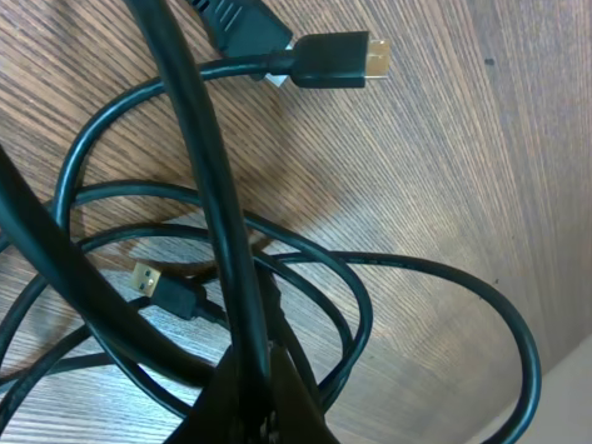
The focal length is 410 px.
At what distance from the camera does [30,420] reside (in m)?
0.19

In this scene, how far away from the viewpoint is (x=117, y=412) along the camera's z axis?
0.721ft

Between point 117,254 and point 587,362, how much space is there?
0.81 metres

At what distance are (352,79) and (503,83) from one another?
14.8 centimetres

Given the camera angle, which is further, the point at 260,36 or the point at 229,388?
the point at 260,36

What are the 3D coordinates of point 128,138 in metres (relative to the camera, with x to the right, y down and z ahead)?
(-0.060, -0.030, 0.141)

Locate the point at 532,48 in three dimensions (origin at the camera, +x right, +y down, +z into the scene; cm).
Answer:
(12.5, -9.3, 22.6)

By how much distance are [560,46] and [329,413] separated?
0.32 metres

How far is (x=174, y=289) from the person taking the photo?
174mm

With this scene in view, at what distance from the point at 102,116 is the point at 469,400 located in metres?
0.61

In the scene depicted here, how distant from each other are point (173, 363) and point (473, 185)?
0.25 meters

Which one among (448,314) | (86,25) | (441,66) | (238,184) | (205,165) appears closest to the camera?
(205,165)

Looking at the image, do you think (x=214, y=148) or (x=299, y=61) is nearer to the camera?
(x=214, y=148)

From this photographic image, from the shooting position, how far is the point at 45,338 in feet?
0.55

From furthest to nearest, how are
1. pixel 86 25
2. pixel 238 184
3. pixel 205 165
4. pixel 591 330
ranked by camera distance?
pixel 591 330 → pixel 238 184 → pixel 86 25 → pixel 205 165

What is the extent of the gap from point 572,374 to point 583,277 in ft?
1.00

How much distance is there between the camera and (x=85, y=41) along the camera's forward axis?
11.8 centimetres

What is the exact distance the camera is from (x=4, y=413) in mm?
163

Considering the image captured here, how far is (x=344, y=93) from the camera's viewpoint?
179 mm

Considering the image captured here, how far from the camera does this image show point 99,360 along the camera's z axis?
0.19m

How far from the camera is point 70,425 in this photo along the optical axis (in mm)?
208

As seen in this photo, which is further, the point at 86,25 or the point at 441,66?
the point at 441,66

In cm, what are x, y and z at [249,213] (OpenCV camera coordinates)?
(-2.1, -0.4, 18.1)
